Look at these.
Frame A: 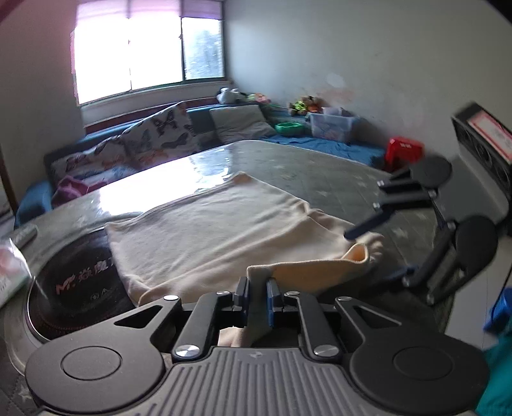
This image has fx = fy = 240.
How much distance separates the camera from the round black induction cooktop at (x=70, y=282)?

0.23 m.

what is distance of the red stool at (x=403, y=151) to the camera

1.54 m.

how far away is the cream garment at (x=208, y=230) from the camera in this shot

0.31 m.

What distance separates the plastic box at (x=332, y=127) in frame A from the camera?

1.96 m.

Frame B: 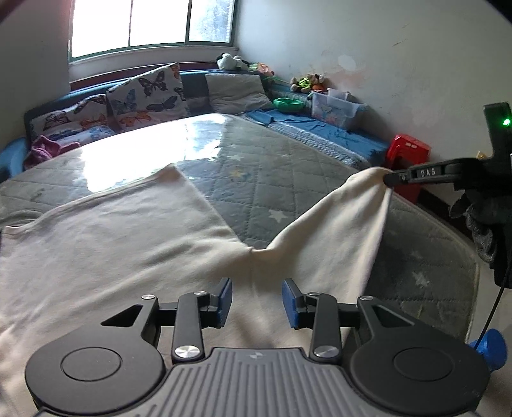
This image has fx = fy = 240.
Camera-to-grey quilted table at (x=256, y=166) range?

0.36 m.

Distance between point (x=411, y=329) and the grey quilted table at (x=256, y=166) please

0.33 m.

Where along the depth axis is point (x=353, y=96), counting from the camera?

1.81 m.

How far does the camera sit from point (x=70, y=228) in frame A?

0.34 m.

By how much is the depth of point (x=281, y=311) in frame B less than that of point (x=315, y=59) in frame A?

1.80 m.

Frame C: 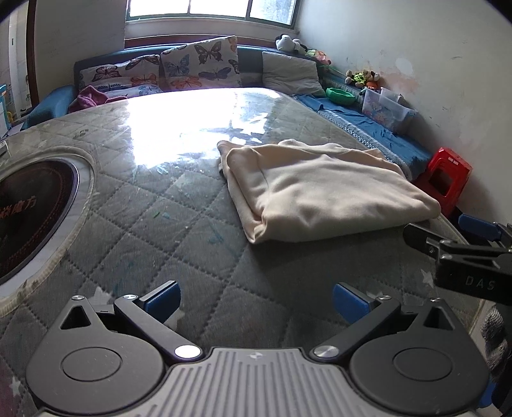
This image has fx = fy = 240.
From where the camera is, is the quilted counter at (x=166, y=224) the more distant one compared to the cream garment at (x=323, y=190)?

No.

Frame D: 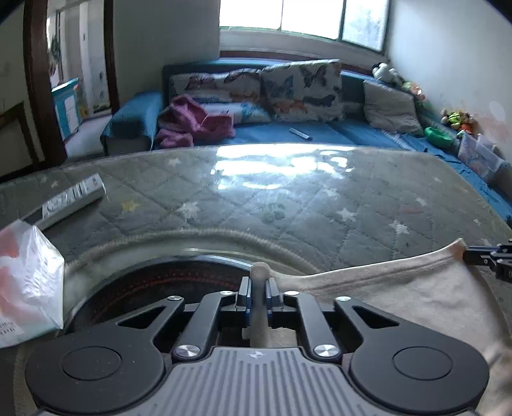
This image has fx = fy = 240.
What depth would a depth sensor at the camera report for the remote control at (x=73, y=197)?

0.24 m.

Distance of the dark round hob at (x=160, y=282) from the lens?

0.19 m.

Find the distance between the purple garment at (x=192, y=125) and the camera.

1.08 m.

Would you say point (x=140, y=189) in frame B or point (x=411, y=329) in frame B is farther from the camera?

Point (x=140, y=189) in frame B.

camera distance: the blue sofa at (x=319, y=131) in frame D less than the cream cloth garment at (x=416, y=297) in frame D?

No.

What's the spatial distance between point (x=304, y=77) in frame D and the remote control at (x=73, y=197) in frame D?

1.65 m.

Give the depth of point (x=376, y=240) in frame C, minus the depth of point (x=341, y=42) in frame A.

-1.44 m.

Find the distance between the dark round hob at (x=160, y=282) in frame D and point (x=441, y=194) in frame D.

0.45 m.

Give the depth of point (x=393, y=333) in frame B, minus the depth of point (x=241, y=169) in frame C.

-0.18 m.

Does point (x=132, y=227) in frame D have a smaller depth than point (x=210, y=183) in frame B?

Yes.

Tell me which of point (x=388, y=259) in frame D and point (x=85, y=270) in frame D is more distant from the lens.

Point (x=388, y=259) in frame D.

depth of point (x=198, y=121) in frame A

2.03 m.

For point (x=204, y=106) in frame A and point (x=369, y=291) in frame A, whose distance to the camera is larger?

Point (x=204, y=106) in frame A.

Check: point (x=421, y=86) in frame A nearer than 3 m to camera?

Yes.

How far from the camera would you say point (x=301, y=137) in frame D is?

1.27 m.

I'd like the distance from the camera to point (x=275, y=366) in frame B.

0.06 m.

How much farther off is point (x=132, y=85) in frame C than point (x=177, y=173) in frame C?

1.02 m.

